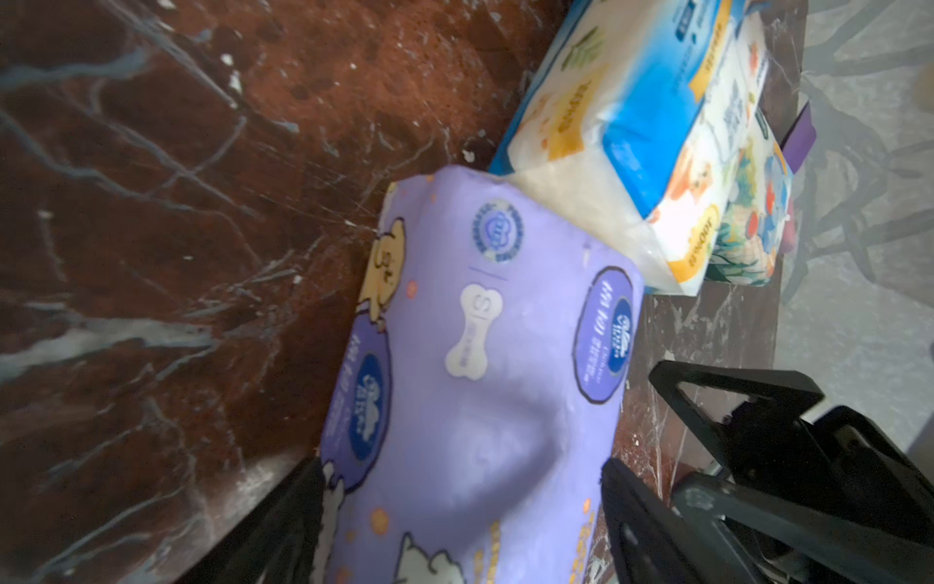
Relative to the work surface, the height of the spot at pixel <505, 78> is 0.0 in.
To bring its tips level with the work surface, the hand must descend 2.0 in.
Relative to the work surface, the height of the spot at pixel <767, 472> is 3.3 in.
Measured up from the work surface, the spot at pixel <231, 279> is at 0.0 in.
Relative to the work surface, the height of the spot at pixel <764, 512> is 3.8 in.
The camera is 4.8 in above the work surface.
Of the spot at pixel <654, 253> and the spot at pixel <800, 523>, the spot at pixel <800, 523> is higher.
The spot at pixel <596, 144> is 2.4 in above the work surface.
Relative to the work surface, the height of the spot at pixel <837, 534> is 4.5 in.
